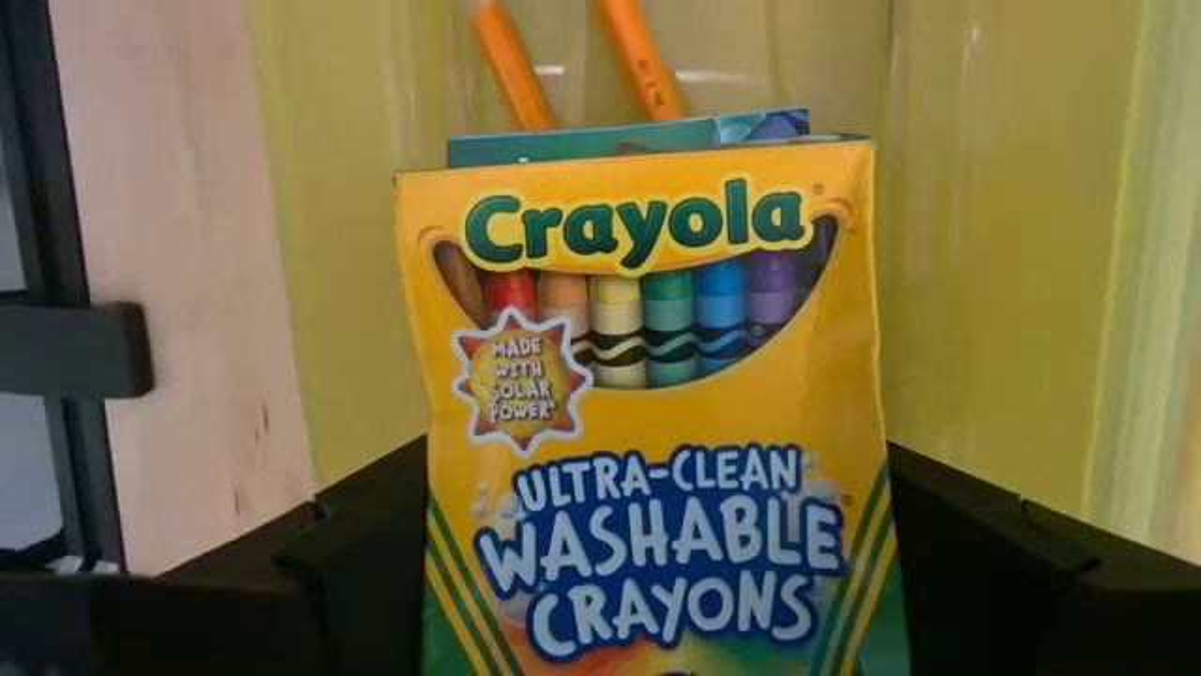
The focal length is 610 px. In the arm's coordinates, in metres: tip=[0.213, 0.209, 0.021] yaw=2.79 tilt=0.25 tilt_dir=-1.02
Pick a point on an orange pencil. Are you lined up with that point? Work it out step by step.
Orange pencil: pixel (648, 72)
Going straight down, the gripper lands at: (654, 447)
Offset right in the picture ~ -0.005 m
Offset up in the picture ~ 0.068 m
Picture right, in the arm's axes = (cos(yaw), sin(yaw)) = (cos(2.79), sin(2.79)) = (-0.939, 0.344)
Picture up, in the arm's axes = (-sin(yaw), cos(yaw)) = (-0.344, -0.939)
Move = offset right * picture right + offset up * picture up = -0.005 * (-0.939, 0.344) + 0.068 * (-0.344, -0.939) = (-0.019, -0.066) m
New position = tip + move = (0.213, 0.209) + (-0.019, -0.066) = (0.194, 0.143) m
Length of the move = sqrt((-0.019)**2 + (-0.066)**2) = 0.069 m
Lined up (within 0.02 m)? 0.069 >= 0.02, so no
